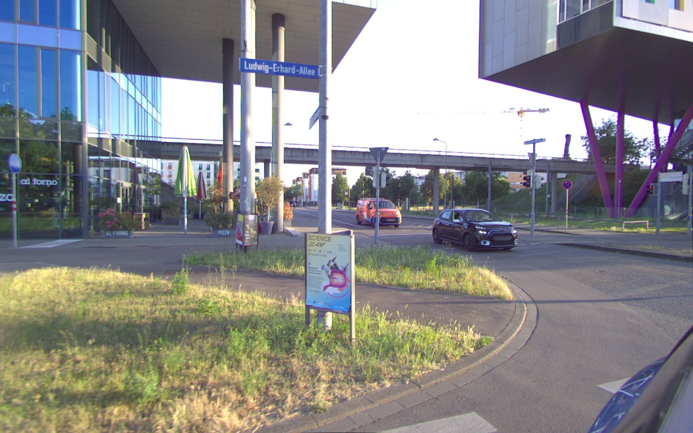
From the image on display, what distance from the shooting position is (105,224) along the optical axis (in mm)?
14547

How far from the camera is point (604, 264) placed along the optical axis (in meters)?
9.41

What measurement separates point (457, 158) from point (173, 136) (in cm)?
3204

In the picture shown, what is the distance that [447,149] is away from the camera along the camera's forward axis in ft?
133

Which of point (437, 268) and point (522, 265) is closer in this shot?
point (437, 268)

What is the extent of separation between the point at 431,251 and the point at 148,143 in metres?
31.9

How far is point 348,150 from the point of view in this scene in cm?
3944

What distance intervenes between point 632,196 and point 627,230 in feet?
91.9

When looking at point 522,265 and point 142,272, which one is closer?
point 142,272

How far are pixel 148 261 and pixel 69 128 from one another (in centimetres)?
853

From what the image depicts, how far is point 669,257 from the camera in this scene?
10.4 meters

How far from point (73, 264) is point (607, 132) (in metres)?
71.9

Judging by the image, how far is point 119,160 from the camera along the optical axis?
18.1 metres

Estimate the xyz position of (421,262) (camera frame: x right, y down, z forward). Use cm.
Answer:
(210, 127, 942)

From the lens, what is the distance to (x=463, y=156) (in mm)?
43341

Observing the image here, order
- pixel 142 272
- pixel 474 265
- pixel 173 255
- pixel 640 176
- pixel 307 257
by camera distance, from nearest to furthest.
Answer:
pixel 307 257 → pixel 142 272 → pixel 474 265 → pixel 173 255 → pixel 640 176

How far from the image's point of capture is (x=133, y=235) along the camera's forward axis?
1657cm

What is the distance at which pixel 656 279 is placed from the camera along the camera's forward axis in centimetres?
751

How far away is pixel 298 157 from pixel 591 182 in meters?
44.6

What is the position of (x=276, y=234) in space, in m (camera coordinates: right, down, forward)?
(-3.18, 1.00, 17.39)

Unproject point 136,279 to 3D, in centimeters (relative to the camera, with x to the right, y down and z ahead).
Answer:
(-381, 121, 666)

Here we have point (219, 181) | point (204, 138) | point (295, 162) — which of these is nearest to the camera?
point (219, 181)

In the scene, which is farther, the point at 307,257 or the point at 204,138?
the point at 204,138
